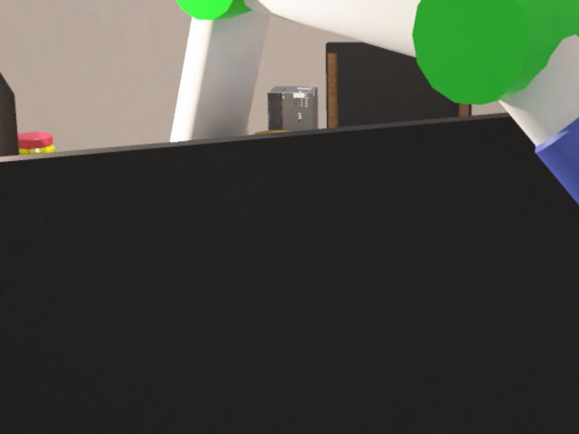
(1) I'd like to know which is nearer the camera: the surface at (x=368, y=59) or the surface at (x=233, y=279).
Solution: The surface at (x=233, y=279).
(2) what depth is the surface at (x=394, y=62) at
I need it in centimeters.
Solution: 340.2 centimeters.
(3) Estimate the camera's range to the surface at (x=33, y=126). I need it in centimeters.
Solution: 525.9 centimeters.
(4) Which object has the greater depth, the surface at (x=543, y=109) or the surface at (x=367, y=318)?
Solution: The surface at (x=367, y=318).
(5) Depth reading at the surface at (x=452, y=89)? I need it in centimeters.
Solution: 75.7 centimeters.
(6) Q: distance between the surface at (x=543, y=109) and the surface at (x=394, y=62)? I need it in centimeters.
Solution: 268.2 centimeters.
